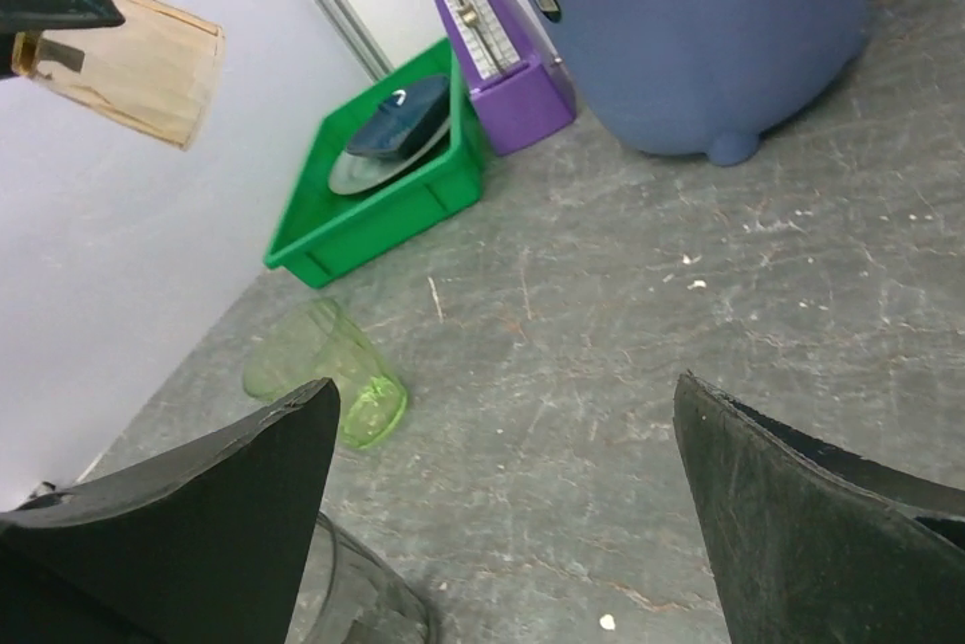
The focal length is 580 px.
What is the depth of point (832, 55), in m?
0.375
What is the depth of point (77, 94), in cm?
32.5
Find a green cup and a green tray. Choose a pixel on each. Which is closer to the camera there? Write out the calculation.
Green cup: at (316, 348), depth ≈ 39.8 cm
Green tray: at (335, 231), depth ≈ 57.0 cm
Depths: 39.8 < 57.0
Closer: green cup
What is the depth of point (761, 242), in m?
0.358
